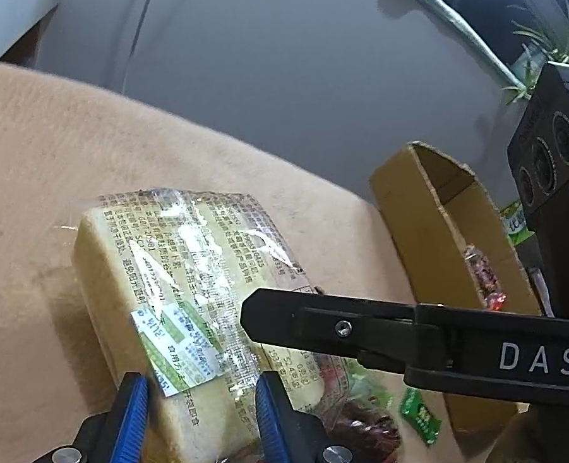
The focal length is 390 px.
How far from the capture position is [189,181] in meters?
0.237

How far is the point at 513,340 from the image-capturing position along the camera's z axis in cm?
6.4

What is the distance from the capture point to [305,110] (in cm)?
71.8

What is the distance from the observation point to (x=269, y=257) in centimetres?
15.4

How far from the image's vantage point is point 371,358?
10.4 cm

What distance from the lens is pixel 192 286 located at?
12.6cm

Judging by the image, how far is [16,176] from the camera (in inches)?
6.63

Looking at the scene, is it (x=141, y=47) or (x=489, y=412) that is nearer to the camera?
(x=489, y=412)

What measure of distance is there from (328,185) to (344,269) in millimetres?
82

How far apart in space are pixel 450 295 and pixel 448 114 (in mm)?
558

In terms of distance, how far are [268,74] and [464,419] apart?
0.600 m

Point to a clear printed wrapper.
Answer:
(185, 318)

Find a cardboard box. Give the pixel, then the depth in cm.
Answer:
(431, 217), 30.6 cm

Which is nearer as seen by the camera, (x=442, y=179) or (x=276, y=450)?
(x=276, y=450)

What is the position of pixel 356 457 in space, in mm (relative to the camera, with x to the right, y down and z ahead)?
(18, 48, 74)

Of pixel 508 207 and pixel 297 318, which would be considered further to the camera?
pixel 508 207

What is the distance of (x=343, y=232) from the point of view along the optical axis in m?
0.304

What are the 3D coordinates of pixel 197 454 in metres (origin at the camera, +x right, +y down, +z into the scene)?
(-0.024, 0.067, 0.101)

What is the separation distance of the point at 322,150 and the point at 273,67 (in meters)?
0.215
